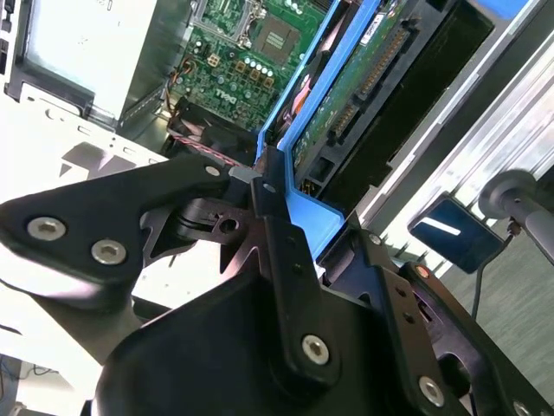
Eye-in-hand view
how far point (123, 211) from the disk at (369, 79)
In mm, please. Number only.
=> 88
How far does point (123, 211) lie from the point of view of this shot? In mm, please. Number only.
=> 79
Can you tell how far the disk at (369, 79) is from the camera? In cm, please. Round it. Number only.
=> 11
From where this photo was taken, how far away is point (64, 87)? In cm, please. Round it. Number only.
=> 27
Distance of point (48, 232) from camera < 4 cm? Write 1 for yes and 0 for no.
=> 0
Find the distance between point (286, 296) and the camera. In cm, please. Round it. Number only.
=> 7
